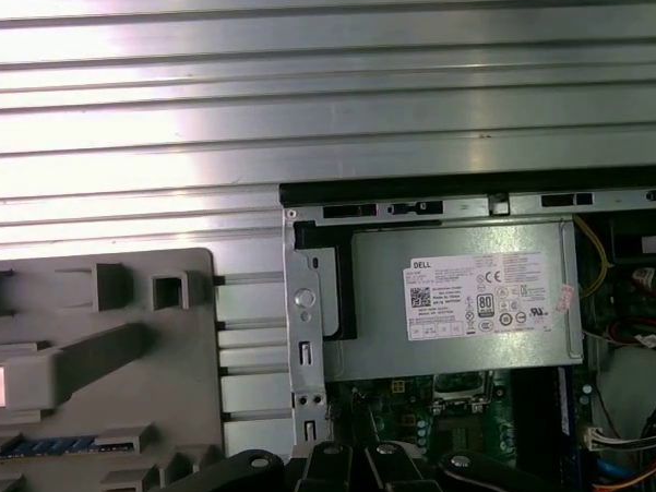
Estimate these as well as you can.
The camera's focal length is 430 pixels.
What's the distance to the spot at pixel (x=239, y=266) from the camera position?
Answer:
0.380 m.
In three-dimensional space, how far apart are the spot at pixel (x=225, y=157) and the spot at pixel (x=118, y=64)?
Answer:
0.128 m.
What is the depth value of the spot at pixel (x=584, y=68)?
Answer:
0.399 m.
how far away is the spot at pixel (x=225, y=157) from the camera in this shot
Answer:
0.383 m.
